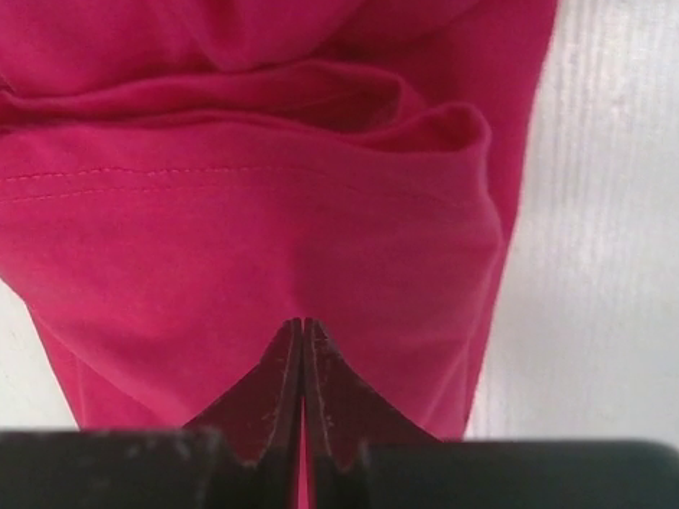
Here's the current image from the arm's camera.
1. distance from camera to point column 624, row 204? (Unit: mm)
151 mm
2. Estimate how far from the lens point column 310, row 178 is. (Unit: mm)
132 mm
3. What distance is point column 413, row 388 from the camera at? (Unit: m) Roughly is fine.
0.16 m
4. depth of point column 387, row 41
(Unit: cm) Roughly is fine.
13 cm
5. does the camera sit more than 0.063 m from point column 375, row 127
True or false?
true
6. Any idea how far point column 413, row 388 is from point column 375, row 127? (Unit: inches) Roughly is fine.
3 in
